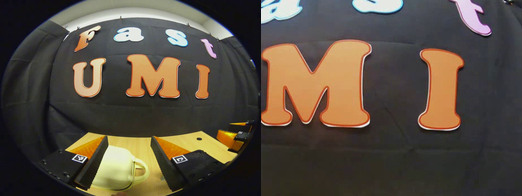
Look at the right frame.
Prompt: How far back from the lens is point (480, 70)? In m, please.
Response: 0.647 m, roughly.

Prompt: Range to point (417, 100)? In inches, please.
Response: It's roughly 22.8 in from the lens.

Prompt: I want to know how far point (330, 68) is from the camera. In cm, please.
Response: The camera is 52.6 cm from point (330, 68).

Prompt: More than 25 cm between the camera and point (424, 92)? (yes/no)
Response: yes

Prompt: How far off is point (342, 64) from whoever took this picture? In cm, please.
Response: That's 53.5 cm.

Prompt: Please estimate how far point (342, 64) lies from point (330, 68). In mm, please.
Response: Roughly 40 mm.

